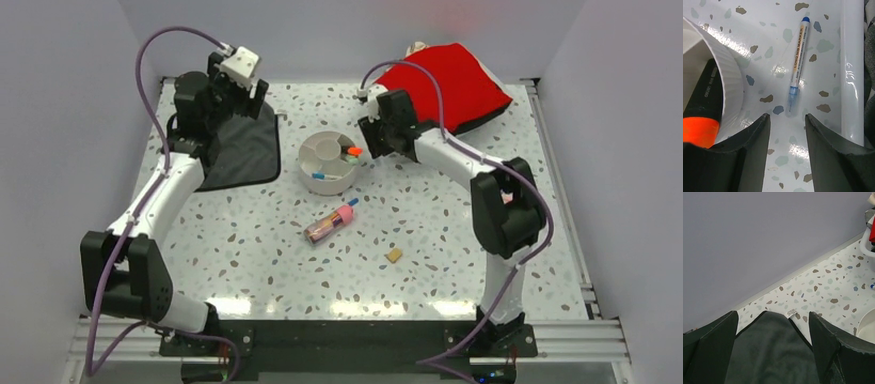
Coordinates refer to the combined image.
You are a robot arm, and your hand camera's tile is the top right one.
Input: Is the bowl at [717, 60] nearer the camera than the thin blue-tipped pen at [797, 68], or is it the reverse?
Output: the bowl
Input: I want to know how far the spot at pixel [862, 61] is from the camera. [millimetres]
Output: ~114 mm
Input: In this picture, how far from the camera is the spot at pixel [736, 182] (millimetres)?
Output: ~65 mm
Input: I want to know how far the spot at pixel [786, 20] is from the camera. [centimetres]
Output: ~21.2 cm
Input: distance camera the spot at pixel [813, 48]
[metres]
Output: ~0.216 m
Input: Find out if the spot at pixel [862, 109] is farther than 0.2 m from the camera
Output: no
